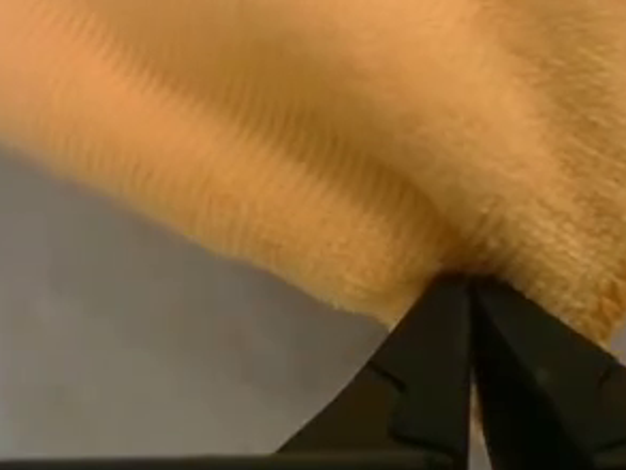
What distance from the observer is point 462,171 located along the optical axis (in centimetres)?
10.1

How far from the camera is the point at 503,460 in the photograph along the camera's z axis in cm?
8.7

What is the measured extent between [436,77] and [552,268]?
0.033m

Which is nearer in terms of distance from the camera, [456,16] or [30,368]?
[456,16]

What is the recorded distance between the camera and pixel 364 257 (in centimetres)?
10.8

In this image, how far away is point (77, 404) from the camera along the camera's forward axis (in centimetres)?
12.4

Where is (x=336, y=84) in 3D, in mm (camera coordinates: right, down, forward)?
(4, -23, 107)

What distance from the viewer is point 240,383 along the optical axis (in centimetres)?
11.6

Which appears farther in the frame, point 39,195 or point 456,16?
point 39,195

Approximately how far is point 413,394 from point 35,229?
0.265 feet

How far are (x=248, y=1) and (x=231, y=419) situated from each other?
6.7 cm

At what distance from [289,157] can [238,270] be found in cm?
2.0

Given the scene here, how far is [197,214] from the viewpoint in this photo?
11.4 centimetres

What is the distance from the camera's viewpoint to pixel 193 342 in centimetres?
11.8

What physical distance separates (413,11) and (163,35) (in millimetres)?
41

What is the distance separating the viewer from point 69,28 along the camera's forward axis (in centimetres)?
12.0

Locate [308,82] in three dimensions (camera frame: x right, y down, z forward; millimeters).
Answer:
(0, -24, 108)

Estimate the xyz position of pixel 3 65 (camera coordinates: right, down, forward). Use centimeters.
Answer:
(-5.1, -2.8, 12.2)

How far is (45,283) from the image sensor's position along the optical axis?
4.89 inches

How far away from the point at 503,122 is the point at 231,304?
52 millimetres
